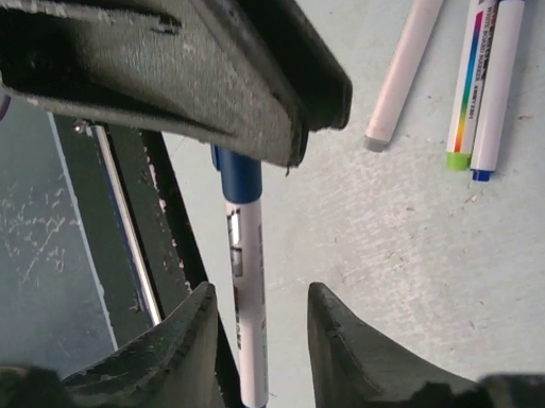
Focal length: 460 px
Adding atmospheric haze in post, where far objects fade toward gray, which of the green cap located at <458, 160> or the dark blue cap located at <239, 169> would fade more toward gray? the green cap
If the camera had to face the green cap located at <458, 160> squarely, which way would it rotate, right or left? right
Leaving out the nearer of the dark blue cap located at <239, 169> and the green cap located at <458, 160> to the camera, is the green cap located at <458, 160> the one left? yes
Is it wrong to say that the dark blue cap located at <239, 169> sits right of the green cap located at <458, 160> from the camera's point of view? yes
